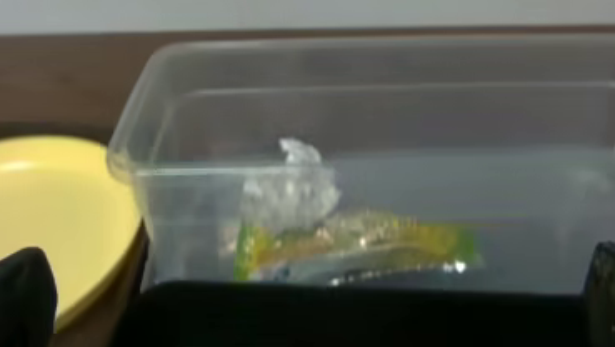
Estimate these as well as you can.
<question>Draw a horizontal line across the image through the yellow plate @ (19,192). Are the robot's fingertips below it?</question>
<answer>Yes.</answer>
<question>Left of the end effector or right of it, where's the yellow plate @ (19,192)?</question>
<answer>Left.</answer>
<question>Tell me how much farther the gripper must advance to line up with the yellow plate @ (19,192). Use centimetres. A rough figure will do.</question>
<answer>About 24 cm.</answer>
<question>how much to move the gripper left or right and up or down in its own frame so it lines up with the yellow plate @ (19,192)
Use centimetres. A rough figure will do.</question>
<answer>Left by 20 cm, down by 14 cm.</answer>
